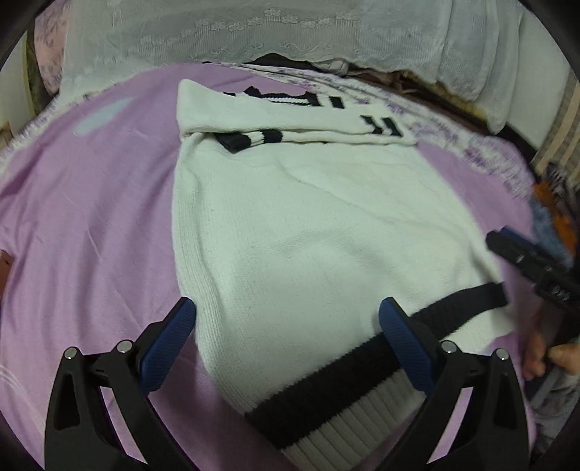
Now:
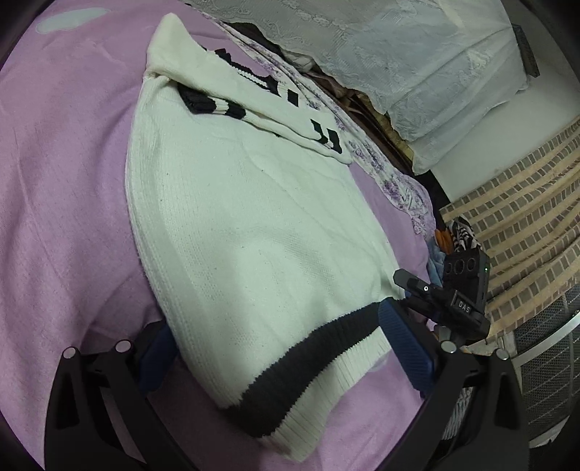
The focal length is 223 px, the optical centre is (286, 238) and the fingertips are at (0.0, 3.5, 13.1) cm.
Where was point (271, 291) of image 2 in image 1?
[321, 293]
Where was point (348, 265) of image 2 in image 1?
[424, 251]
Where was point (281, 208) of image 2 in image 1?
[331, 210]
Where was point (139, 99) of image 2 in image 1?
[178, 159]
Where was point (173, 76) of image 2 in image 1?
[204, 129]
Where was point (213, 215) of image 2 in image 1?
[255, 234]
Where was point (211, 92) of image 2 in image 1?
[243, 129]
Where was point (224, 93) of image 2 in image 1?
[255, 125]
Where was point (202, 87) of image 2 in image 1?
[233, 128]
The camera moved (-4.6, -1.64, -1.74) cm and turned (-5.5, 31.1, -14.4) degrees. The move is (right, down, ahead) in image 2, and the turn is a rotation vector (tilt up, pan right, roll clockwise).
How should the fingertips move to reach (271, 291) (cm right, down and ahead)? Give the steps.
Same point in image 1: (321, 293)
Lens distortion: small
Without the rotation = (321, 293) rotated by (5.5, -31.1, 14.4) degrees = (183, 265)
Disparity in x = 183 − 271 = -88 px
Pixels from centre = 183 − 286 = -103 px
Depth = (focal length × move right − pixels from centre × move ahead) / disparity = (223 × (-4.6) − (-103) × (-1.74)) / (-88) = (-1025.8 − 179.22) / (-88) = -1205.02 / (-88) = 13.7 cm
Right of the camera = (x − centre x) × depth / focal length = (271 − 286) × 13.7 / 223 = -0.9 cm
Down from the camera = (y − centre y) × depth / focal length = (291 − 238) × 13.7 / 223 = 3.3 cm
From the fingertips = (right, down, depth) − fingertips = (-0.9, 3.3, 13.7) − (0.0, 3.5, 13.1) = (-0.9, -0.2, 0.6) cm
Between the fingers? maybe
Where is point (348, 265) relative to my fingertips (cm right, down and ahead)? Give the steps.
Same point in image 1: (424, 251)
Lens distortion: too large to triangulate
Depth by eye ≈ 19.2 cm
Right of the camera ≈ 5.5 cm
Down from the camera ≈ 2.4 cm
From the fingertips = (right, down, depth) − fingertips = (5.5, 2.4, 19.2) − (0.0, 3.5, 13.1) = (5.5, -1.1, 6.1) cm
Between the fingers? no
